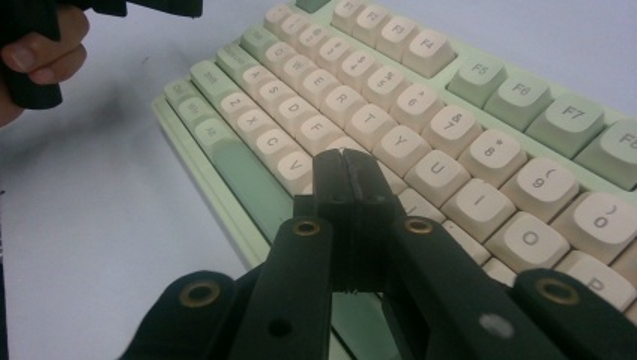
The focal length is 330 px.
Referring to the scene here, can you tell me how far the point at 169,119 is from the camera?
7.30 inches

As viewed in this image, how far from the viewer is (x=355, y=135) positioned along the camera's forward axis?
0.14m

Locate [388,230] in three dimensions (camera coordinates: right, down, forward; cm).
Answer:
(1.6, 1.2, 7.5)

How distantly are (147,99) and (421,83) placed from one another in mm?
195

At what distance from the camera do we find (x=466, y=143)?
124mm

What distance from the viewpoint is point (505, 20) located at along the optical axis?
0.20 m

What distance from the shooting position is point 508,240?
0.10 meters

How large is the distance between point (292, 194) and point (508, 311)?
0.310ft

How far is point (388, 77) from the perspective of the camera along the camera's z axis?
14.8 centimetres

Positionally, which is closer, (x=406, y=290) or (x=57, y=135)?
(x=406, y=290)

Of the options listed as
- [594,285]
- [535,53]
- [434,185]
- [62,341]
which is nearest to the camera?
[594,285]

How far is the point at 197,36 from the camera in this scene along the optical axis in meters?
0.27

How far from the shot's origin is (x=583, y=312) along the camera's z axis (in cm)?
5.1

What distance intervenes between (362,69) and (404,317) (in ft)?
0.39

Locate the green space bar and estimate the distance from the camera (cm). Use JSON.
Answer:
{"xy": [248, 176], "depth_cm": 14.4}

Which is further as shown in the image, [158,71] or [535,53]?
[158,71]

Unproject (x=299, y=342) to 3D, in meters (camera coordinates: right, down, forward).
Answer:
(-0.003, 0.023, 0.045)

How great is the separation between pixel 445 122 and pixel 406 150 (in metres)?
0.02
